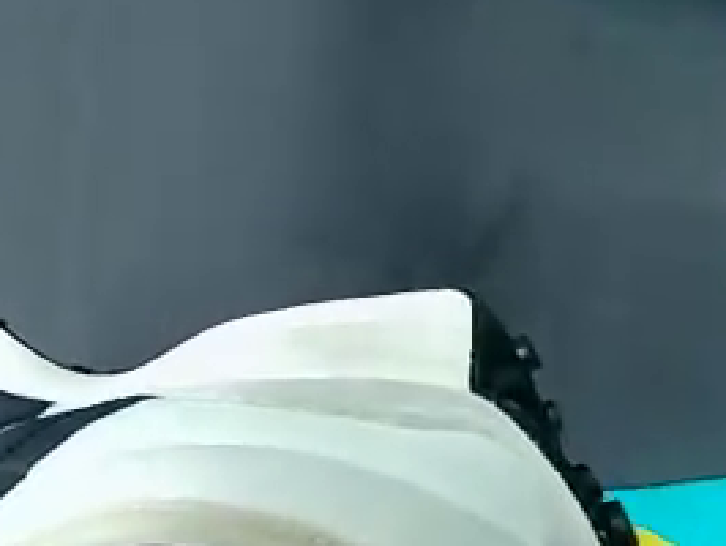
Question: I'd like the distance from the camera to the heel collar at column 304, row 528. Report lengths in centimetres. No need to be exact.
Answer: Close to 7 centimetres.

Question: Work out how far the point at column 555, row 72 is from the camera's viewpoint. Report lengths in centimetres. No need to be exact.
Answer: Maybe 35 centimetres.

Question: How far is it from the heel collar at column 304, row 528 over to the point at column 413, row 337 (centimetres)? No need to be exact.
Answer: My estimate is 6 centimetres.

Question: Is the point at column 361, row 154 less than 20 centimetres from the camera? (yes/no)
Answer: no

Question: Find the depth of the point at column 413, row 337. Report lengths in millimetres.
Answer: 120 millimetres, roughly.

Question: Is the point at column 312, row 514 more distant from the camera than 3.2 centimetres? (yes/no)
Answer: yes

